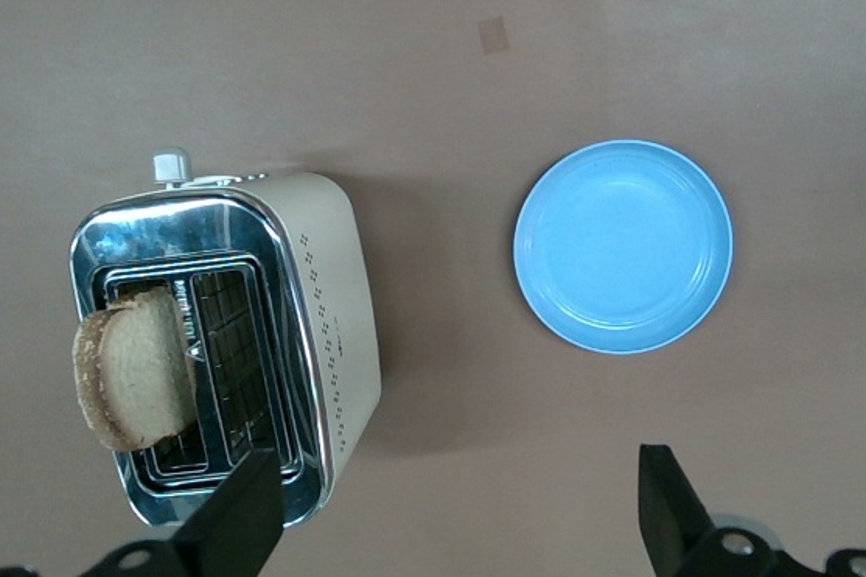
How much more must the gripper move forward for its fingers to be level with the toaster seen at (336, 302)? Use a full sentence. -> The along-axis distance from the fingertips to the toaster seen at (336, 302) works out to 30.1 centimeters.
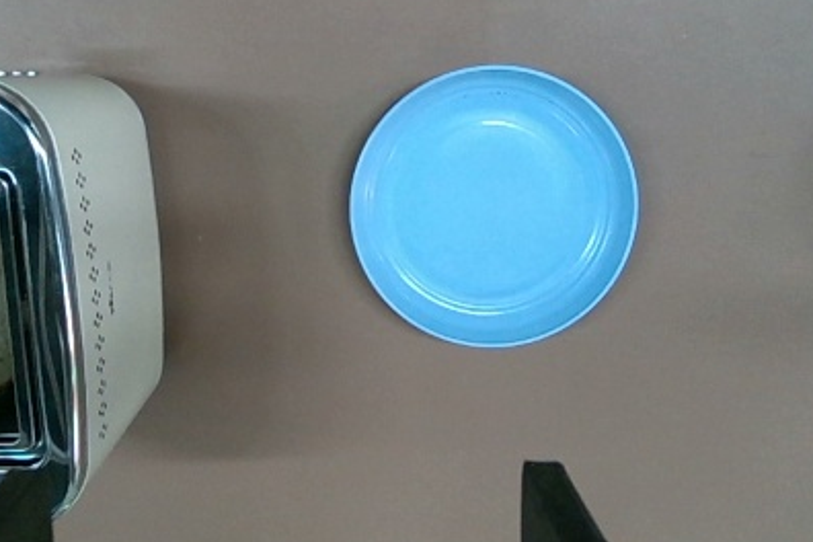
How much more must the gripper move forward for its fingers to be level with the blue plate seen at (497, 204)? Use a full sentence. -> The along-axis distance from the fingertips to the blue plate works out to 40.4 centimeters.
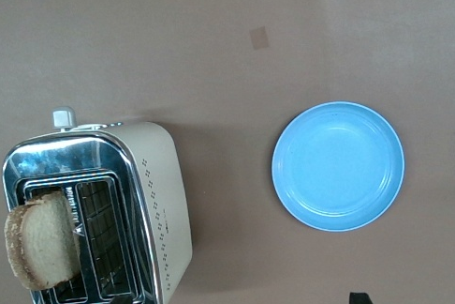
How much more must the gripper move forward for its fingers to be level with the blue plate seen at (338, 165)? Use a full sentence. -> The along-axis distance from the fingertips to the blue plate works out to 40.0 centimeters.
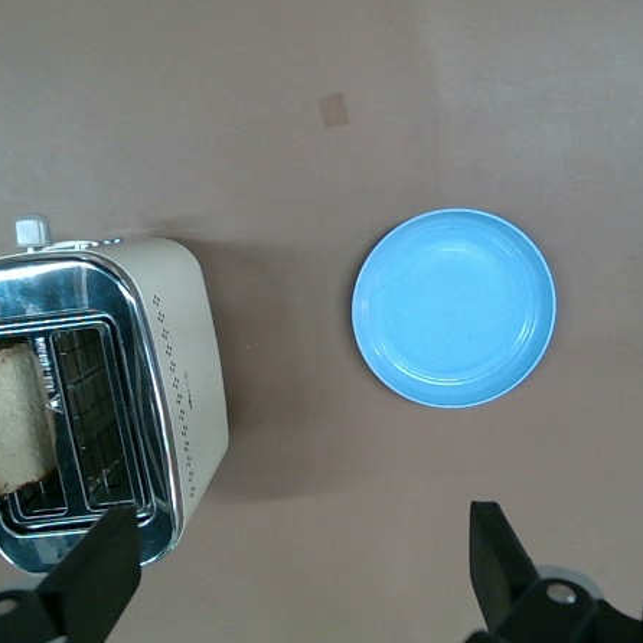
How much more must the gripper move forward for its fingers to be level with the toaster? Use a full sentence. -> The along-axis distance from the fingertips to the toaster works out to 28.4 centimeters.
